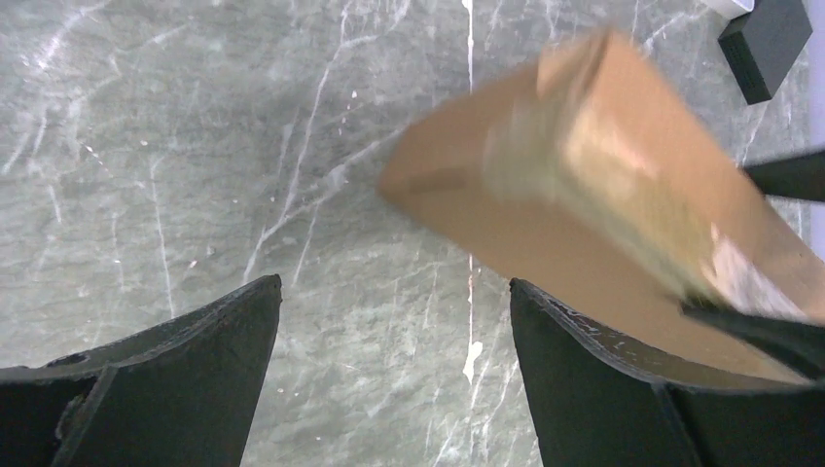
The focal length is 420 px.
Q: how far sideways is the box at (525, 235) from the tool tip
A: right 6.8 centimeters
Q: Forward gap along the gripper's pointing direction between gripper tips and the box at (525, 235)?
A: 6.6 centimeters
